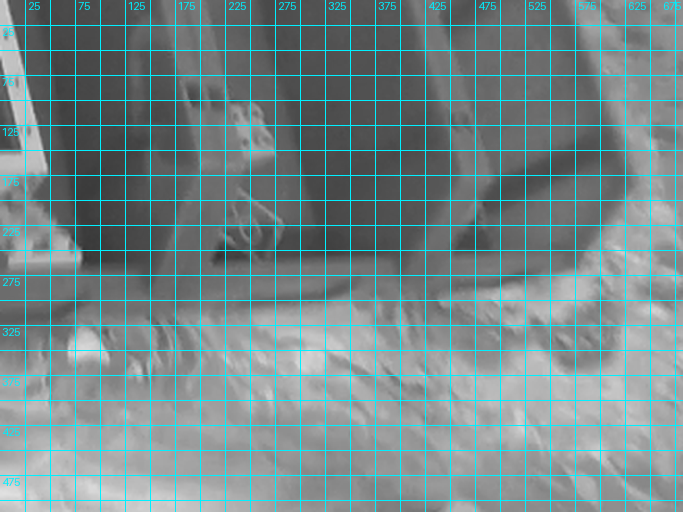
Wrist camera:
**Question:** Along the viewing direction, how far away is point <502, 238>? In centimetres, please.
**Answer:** 57.4cm.

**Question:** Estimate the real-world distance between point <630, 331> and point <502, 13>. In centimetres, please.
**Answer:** 26.8cm.

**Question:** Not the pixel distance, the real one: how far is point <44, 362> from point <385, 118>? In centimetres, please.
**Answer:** 21.9cm.

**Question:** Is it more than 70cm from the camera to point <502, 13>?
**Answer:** No.

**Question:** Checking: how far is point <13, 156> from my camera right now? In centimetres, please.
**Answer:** 34.0cm.

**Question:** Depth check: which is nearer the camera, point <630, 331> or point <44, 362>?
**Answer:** Point <44, 362>.

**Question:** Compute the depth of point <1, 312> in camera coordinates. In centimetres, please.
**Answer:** 30.3cm.

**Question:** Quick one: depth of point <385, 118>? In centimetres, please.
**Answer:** 44.7cm.

